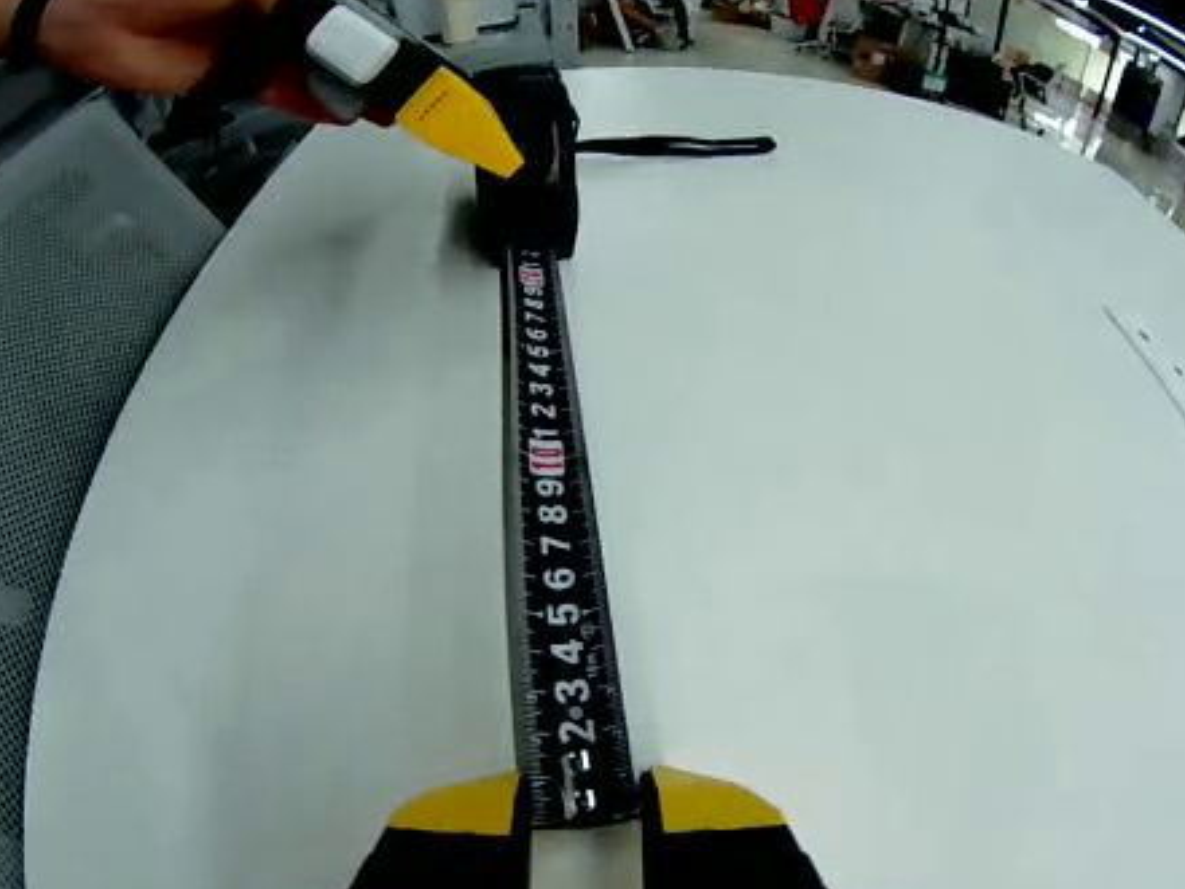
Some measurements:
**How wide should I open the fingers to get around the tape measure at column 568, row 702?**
approximately 0.9in

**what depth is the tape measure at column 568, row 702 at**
approximately 4.7in

